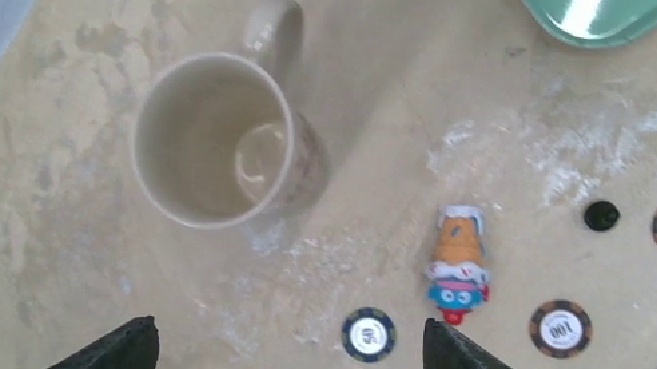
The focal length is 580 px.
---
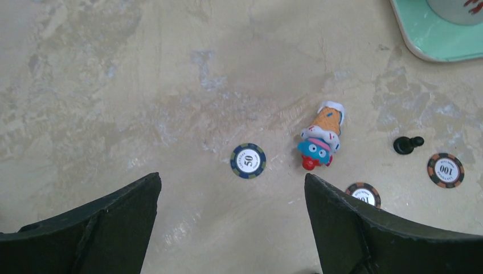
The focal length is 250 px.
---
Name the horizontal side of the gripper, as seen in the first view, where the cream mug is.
Left.
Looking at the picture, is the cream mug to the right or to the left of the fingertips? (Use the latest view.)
Right.
